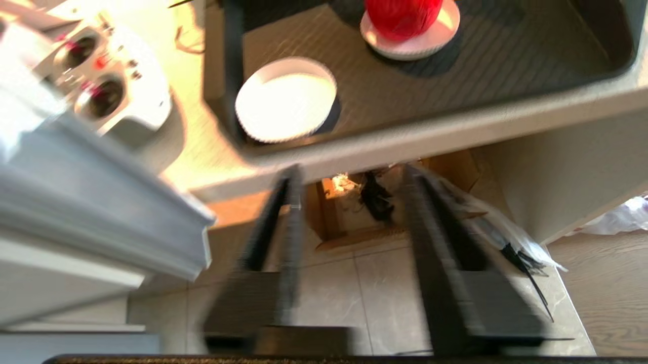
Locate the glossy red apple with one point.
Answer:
(402, 15)

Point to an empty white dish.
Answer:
[286, 98]

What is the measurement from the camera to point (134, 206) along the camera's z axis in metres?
0.27

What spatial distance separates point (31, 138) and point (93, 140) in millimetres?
41

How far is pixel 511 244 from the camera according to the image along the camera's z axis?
1.00 m

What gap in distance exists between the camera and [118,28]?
39.3cm

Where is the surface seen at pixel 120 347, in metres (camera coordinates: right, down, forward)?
(-0.615, 0.494, 0.972)

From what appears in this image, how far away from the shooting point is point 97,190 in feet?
0.76

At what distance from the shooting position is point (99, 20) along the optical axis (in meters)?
0.41

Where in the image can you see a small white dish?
[412, 37]

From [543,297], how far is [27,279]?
1.17 metres

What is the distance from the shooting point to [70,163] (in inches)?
8.39

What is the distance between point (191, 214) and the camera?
0.35m

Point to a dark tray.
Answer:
[507,55]

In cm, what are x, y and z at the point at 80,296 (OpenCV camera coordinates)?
(-23.2, 10.8, 30.7)

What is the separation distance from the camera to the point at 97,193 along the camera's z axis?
0.23 metres
